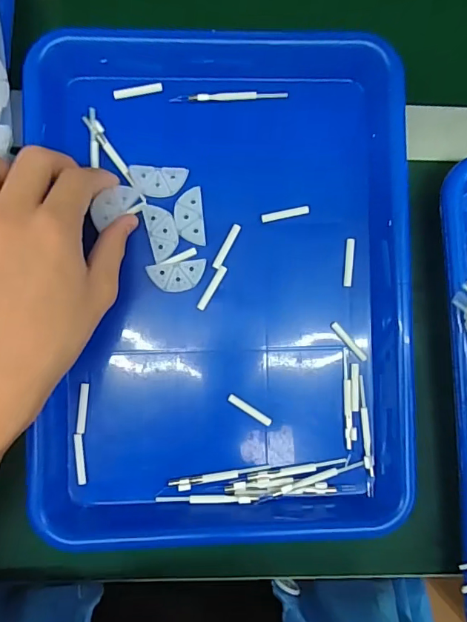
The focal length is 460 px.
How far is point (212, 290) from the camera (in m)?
0.317
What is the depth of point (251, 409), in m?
0.318
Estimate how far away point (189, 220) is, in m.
0.314
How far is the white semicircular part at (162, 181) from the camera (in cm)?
31.5
